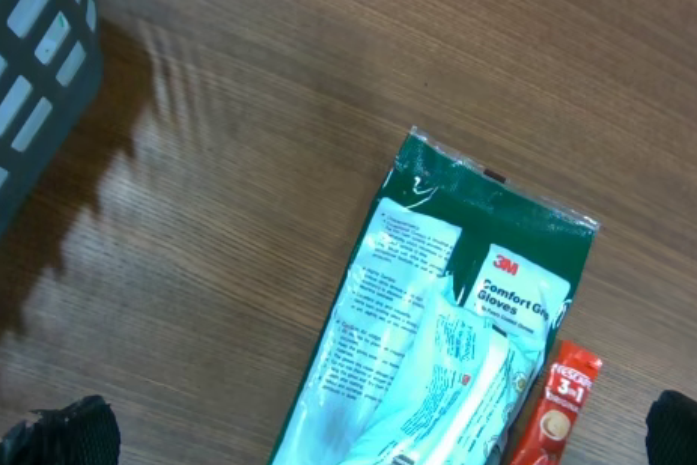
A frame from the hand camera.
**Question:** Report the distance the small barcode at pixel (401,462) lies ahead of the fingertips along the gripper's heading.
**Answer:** 9.8 centimetres

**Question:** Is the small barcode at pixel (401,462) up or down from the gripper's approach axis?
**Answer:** down

